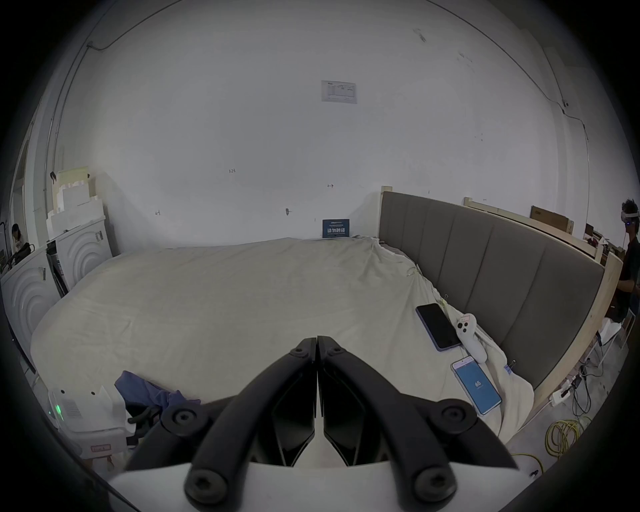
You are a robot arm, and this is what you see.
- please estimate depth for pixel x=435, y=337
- About 39.6 cm.
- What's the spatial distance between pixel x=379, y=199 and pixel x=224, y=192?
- About 100.6 cm.
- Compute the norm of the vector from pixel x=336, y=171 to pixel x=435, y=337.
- About 103.1 cm.
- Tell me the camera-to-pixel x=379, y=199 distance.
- About 118.2 cm.
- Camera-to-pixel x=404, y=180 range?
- About 115.5 cm.
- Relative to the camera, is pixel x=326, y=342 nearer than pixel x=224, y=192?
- Yes.
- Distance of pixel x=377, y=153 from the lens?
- About 107.2 cm.
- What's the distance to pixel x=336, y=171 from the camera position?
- About 109.7 cm.
